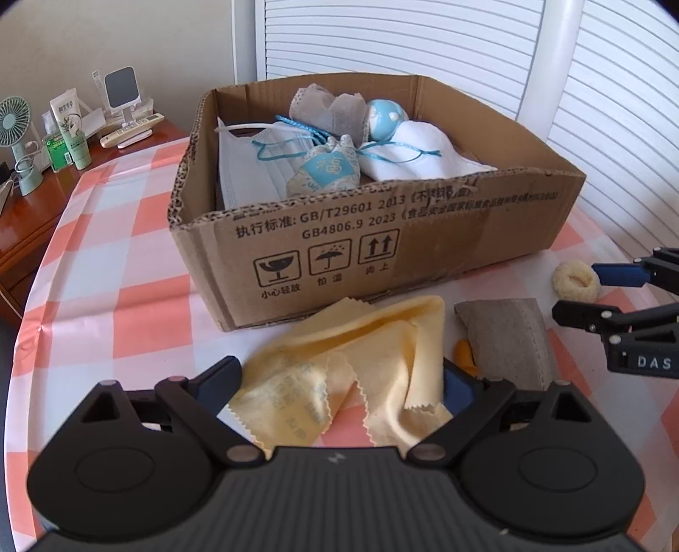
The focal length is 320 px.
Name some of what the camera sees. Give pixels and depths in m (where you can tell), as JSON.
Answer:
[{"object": "small fan", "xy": [17, 140]}, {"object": "crumpled yellow cloth", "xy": [361, 361], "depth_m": 0.130}, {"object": "wooden side table", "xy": [38, 212]}, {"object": "cardboard box", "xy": [467, 238], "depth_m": 0.167}, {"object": "patterned sachet", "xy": [327, 170], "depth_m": 0.199}, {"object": "face mask", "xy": [250, 170], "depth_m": 0.223}]

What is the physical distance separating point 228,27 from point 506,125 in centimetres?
84.5

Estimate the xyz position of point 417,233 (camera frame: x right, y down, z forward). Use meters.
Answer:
(0.040, -0.025, 0.152)

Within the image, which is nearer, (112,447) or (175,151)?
(112,447)

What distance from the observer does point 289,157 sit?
0.233 m

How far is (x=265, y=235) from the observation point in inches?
4.84

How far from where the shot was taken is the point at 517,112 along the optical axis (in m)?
0.340

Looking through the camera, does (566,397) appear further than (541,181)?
No

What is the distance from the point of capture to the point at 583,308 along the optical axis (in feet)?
0.506

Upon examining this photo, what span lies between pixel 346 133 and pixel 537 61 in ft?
0.971

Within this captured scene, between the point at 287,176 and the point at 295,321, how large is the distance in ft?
0.369

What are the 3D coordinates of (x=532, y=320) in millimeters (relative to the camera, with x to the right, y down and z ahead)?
(118, 22, 164)

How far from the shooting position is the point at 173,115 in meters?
0.721

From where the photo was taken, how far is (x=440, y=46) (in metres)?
0.394

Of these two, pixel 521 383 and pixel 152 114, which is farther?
pixel 152 114

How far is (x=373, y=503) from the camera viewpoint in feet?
0.145

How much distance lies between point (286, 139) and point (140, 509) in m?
0.265

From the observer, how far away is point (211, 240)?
0.115 metres
